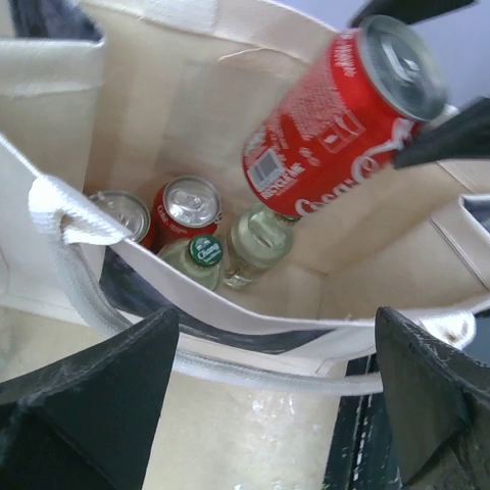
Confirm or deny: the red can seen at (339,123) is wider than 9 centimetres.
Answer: no
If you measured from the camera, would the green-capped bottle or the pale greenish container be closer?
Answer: the green-capped bottle
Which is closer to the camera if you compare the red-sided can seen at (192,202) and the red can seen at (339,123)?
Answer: the red can
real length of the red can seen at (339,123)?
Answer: 11.7 centimetres
